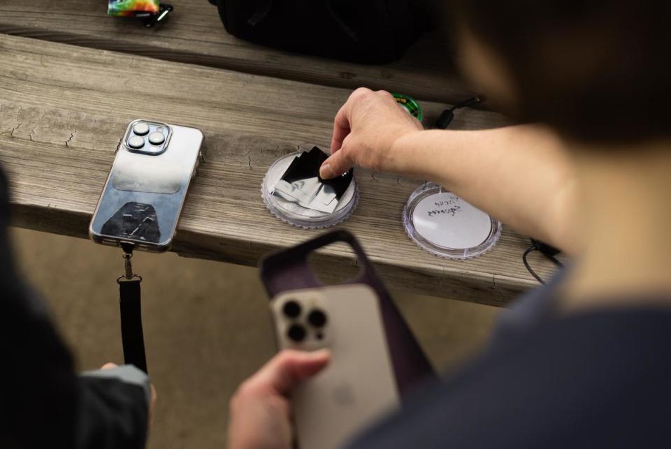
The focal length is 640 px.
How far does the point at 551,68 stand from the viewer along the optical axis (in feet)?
0.94

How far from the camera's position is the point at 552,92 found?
0.30 meters

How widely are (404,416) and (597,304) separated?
10 cm

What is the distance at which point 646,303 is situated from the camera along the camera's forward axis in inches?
9.9

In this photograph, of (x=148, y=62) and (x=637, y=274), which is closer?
(x=637, y=274)

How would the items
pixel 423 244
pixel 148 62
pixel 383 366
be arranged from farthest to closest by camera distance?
pixel 148 62, pixel 423 244, pixel 383 366

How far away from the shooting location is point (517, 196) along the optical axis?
63 cm

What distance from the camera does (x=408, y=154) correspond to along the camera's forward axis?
72cm

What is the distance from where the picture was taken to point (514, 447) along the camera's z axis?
0.85ft

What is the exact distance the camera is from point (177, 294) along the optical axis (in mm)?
1425

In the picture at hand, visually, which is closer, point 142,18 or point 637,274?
point 637,274

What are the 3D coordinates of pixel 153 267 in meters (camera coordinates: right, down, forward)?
(-0.42, 0.10, 1.46)

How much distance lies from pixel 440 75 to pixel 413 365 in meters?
0.48

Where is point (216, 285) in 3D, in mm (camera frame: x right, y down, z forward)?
(-269, 137, 1441)

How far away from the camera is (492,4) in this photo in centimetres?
30

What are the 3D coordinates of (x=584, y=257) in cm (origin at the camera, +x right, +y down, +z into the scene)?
(12, 2, 30)

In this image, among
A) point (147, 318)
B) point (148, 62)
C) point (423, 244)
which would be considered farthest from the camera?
point (147, 318)

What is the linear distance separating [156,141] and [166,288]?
723 millimetres

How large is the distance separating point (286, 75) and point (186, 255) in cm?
30

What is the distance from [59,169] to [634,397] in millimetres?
697

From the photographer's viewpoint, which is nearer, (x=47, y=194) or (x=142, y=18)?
(x=47, y=194)

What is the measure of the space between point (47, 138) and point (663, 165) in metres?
0.72

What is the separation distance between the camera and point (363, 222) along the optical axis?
738mm
